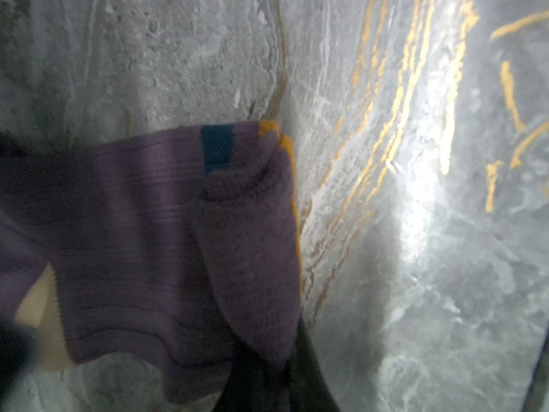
Operator: Next: the spot at 478,128 or the spot at 10,69, which is closer to the camera? Format: JSON
Robot: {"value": "spot at 478,128"}
Operator: How far is the spot at 529,257 from me, looking through this camera? Use cm. Format: JSON
Robot: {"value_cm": 6.9}
Operator: Which is the closer of the two, the spot at 75,292 or the spot at 96,392? Format: JSON
Robot: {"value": "spot at 75,292"}
Operator: Please report the distance between the lens and the spot at 162,72. Use cm. Format: JSON
Robot: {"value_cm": 8.0}
Operator: Depth estimate for the spot at 84,60, please. Use cm. Format: JSON
Robot: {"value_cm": 8.6}
Operator: Could you work out the distance between the spot at 478,128 and the spot at 10,69? Use cm. Format: JSON
Robot: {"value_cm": 17.4}
